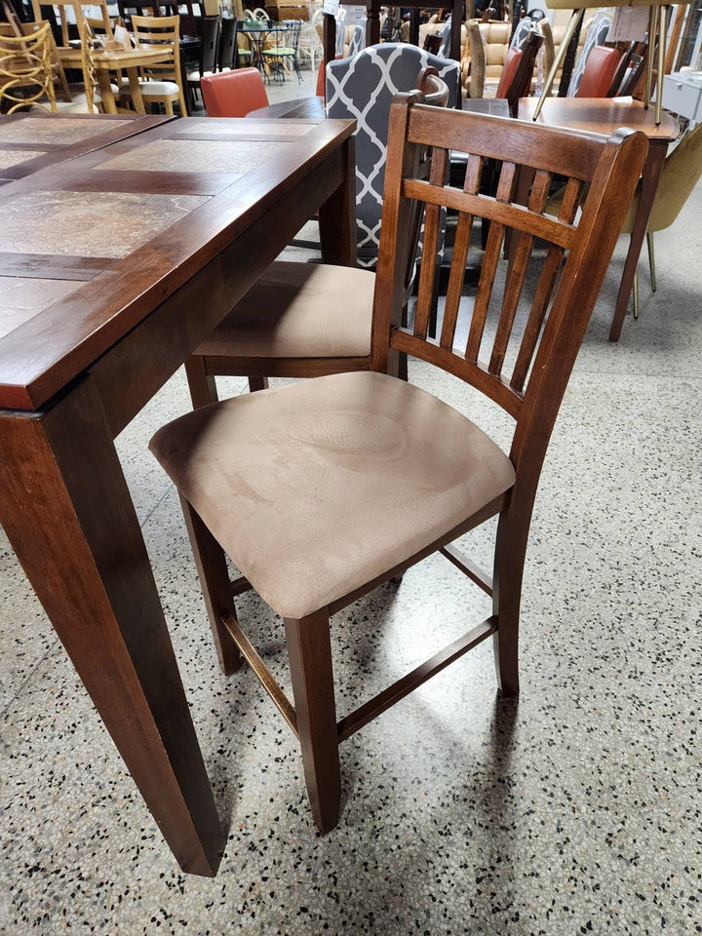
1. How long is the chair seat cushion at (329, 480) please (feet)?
about 1.5 feet
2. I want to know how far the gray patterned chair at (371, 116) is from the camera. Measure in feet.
about 7.2 feet
